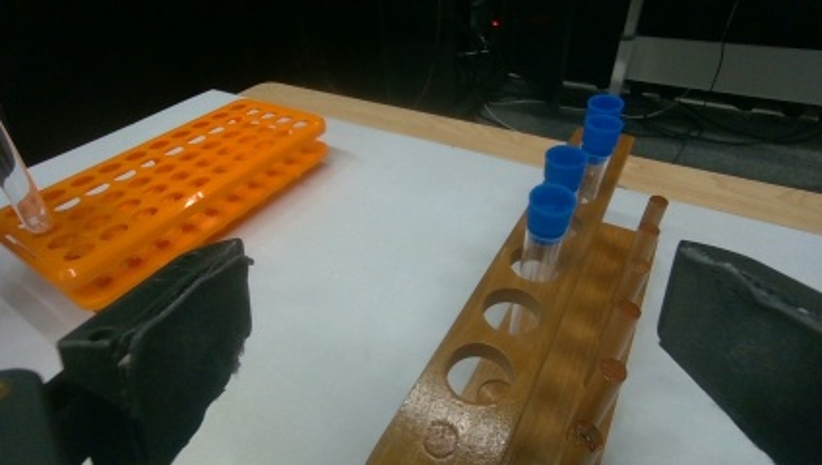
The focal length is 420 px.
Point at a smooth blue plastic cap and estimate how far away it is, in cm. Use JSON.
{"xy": [603, 126], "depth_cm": 19.7}
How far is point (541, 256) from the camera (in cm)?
16.3
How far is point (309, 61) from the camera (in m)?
1.609
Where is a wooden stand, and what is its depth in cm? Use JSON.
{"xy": [520, 411], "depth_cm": 13.1}
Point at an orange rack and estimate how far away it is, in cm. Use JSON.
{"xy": [144, 208], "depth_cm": 30.2}
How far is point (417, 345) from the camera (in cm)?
25.3
